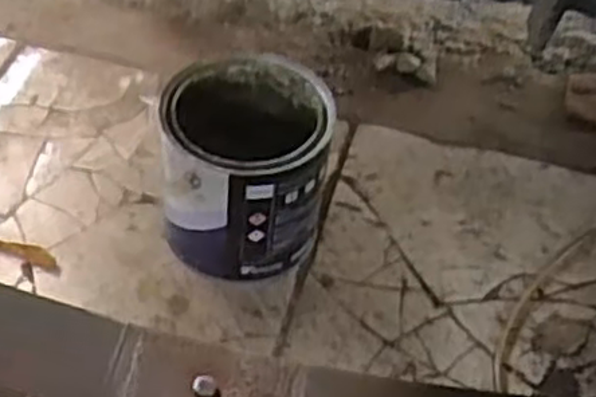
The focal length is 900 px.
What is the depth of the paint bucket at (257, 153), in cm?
83.3
